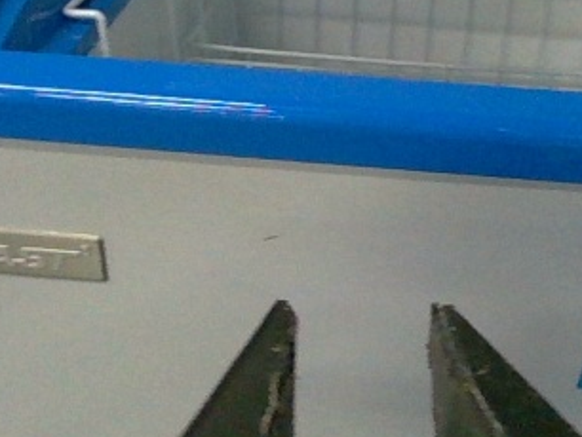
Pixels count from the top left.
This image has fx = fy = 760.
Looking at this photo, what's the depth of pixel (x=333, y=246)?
About 293 mm.
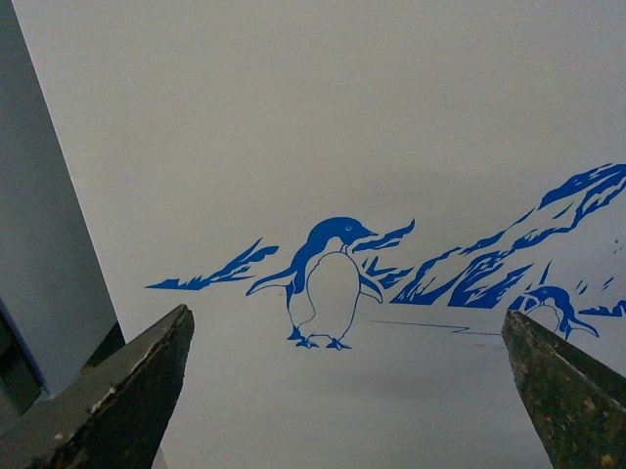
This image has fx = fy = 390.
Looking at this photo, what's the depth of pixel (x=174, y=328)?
About 88 mm.
